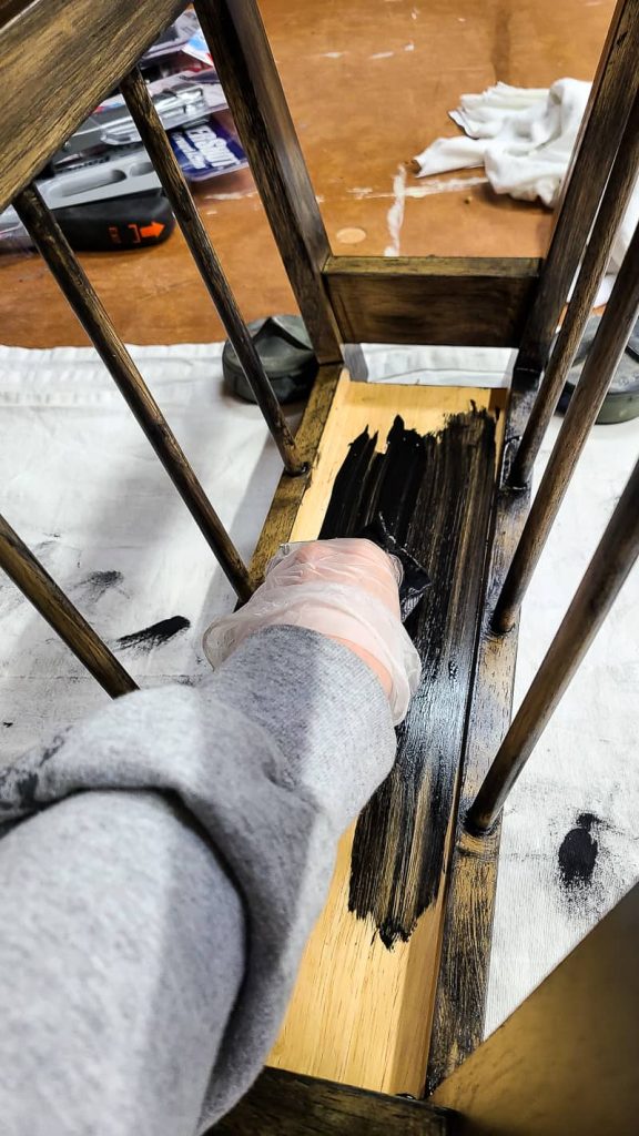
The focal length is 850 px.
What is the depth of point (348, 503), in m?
0.664
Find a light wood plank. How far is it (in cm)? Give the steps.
Location: (343, 950)
Edge pixels: (359, 1086), (382, 387)
Size in pixels = √((382 − 359)² + (1086 − 387)²) = 699 px
Real size ≈ 38.8 cm
Depth = focal length × real size ÷ size in pixels = 850 × 38.8 ÷ 699 = 47.2 cm
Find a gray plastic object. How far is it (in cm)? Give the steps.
Location: (275, 359)
Edge pixels: (224, 379), (311, 344)
Size in pixels = √((311 − 224)² + (379 − 344)²) = 94 px
Real size ≈ 9.2 cm
Depth = focal length × real size ÷ size in pixels = 850 × 9.2 ÷ 94 = 83.2 cm
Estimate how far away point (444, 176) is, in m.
1.054
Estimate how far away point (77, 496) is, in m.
0.819
